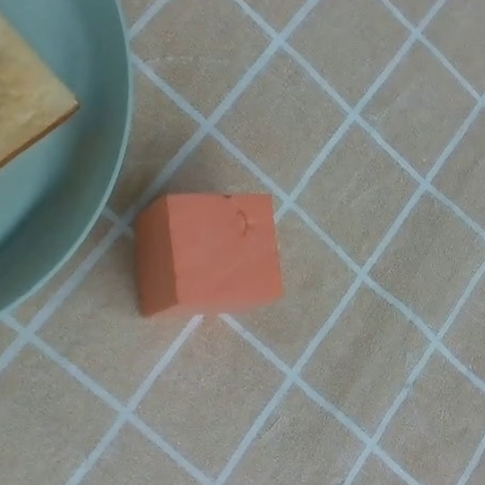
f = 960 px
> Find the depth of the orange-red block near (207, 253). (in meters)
I'd say 0.297 m.
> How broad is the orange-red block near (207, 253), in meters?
It measures about 0.047 m.
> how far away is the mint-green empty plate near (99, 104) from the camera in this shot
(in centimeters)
Approximately 31.6 cm.
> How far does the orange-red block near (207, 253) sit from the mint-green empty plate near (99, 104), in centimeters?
Close to 6.4 cm.
